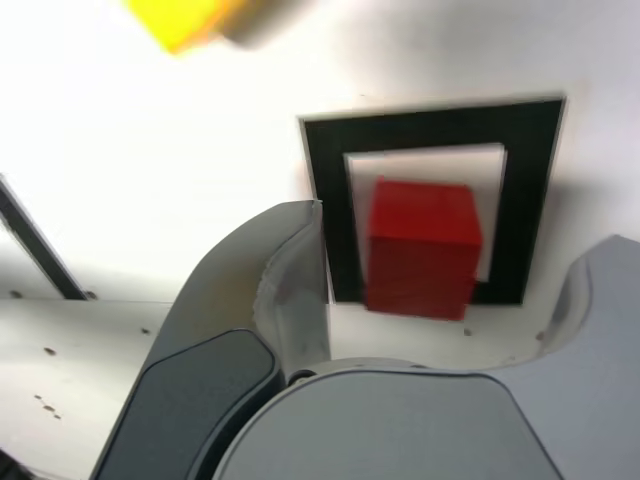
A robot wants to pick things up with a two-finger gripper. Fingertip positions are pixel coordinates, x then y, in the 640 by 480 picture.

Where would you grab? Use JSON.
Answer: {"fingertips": [[345, 232], [489, 241]]}

